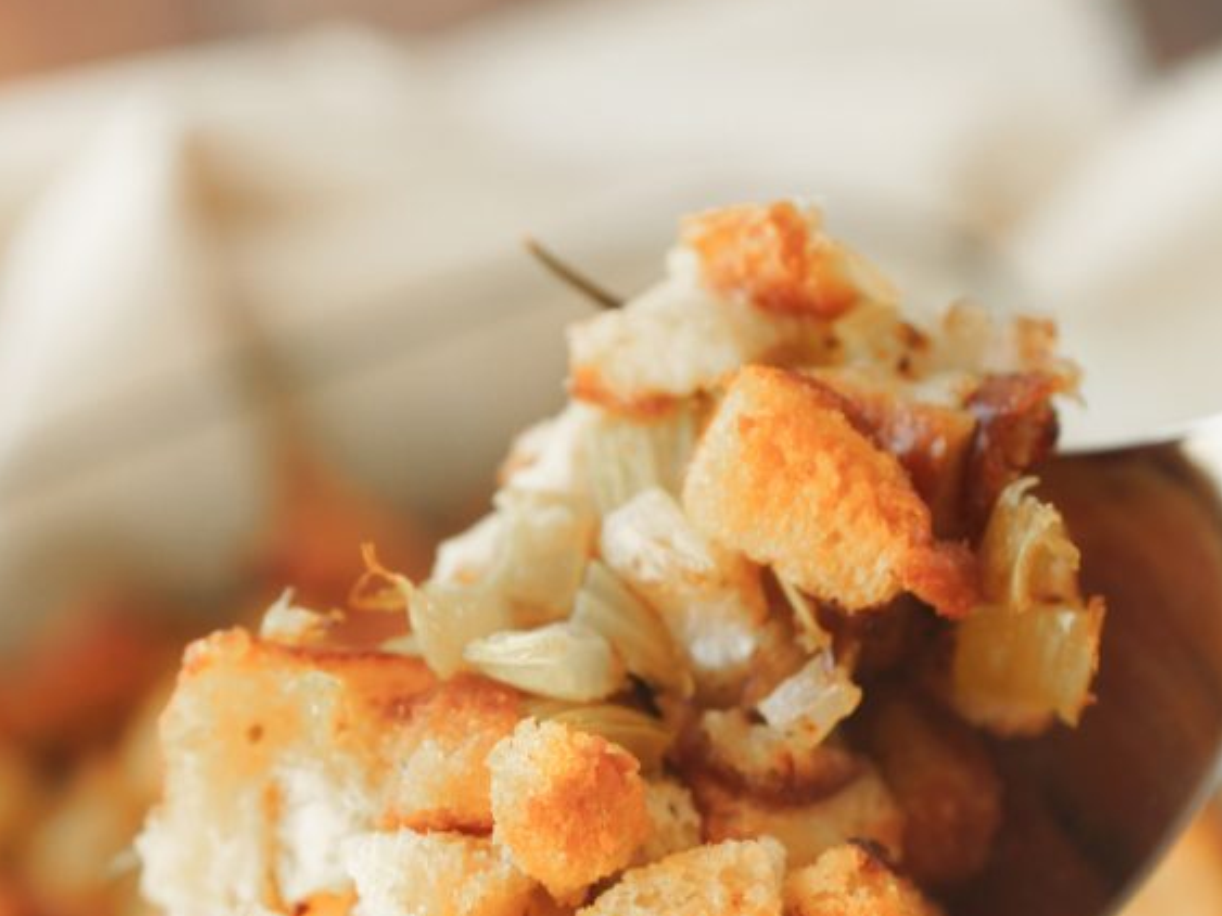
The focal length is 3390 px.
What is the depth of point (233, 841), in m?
0.24
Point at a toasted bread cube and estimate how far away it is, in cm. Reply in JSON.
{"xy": [819, 500], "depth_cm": 22.2}
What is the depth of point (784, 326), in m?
0.24
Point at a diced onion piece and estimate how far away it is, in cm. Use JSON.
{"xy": [552, 663], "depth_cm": 22.8}
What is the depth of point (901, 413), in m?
0.23
